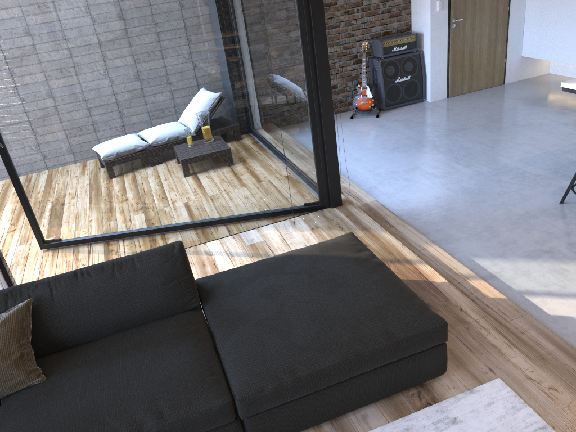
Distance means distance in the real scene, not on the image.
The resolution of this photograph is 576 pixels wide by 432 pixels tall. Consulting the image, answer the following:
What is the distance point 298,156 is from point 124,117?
1364 millimetres

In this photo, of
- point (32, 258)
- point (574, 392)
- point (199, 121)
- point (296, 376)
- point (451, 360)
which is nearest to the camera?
point (296, 376)

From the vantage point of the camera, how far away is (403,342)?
2196mm

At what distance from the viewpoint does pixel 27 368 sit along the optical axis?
7.21 ft

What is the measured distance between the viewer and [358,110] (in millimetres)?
6872

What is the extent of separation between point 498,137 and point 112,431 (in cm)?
507

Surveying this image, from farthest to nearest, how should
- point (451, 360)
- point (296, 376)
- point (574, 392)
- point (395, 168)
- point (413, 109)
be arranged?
point (413, 109) → point (395, 168) → point (451, 360) → point (574, 392) → point (296, 376)

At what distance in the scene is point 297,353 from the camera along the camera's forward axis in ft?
7.10

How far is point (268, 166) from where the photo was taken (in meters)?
4.01

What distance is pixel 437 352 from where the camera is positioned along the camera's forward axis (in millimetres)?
2295

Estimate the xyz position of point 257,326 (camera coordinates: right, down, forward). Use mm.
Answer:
(-145, 486, 2356)

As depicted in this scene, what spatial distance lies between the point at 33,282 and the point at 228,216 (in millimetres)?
1979

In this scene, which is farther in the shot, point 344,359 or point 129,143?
point 129,143

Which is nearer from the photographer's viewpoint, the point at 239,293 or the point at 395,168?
the point at 239,293

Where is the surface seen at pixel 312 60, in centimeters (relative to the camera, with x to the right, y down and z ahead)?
(18, -118, 361)

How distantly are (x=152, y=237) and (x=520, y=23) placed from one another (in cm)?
608

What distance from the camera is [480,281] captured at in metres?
3.19

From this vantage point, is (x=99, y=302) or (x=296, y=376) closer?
(x=296, y=376)

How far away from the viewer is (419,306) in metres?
2.34

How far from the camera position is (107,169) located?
13.0 ft

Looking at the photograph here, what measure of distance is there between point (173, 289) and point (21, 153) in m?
2.20

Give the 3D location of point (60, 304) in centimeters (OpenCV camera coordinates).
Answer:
(-107, 38, 236)

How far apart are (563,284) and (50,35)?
3.83 meters
